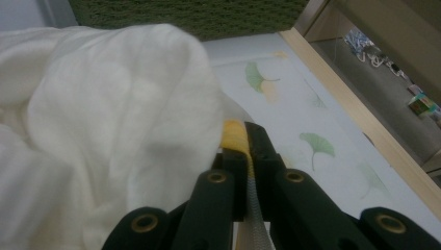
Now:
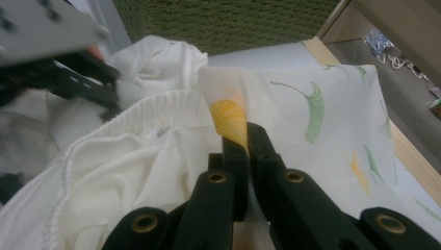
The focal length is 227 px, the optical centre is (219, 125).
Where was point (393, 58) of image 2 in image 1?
[372, 57]
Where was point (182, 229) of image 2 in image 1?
on the gripper
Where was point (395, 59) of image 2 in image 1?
[374, 58]
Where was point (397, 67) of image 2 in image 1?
[377, 65]
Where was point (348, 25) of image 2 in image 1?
[329, 24]
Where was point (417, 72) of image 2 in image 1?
[395, 70]
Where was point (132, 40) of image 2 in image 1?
[79, 25]
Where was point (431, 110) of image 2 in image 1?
[409, 107]
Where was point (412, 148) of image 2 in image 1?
[396, 144]
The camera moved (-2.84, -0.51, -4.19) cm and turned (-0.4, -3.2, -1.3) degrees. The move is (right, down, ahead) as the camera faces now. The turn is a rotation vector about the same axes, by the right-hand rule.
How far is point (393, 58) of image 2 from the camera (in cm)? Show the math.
Same point in image 1: (372, 57)
Lens distortion: small
Corrected for the turn = (372, 57) rotated by (0.4, 3.2, 1.3) degrees = (393, 56)
Shift in y = 56 − 58 = -2 px, too small to triangulate
Estimated depth ≈ 180.1 cm
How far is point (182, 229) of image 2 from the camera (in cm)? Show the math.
Same point in image 1: it moves with the camera, so can't triangulate
Estimated depth ≈ 5.2 cm
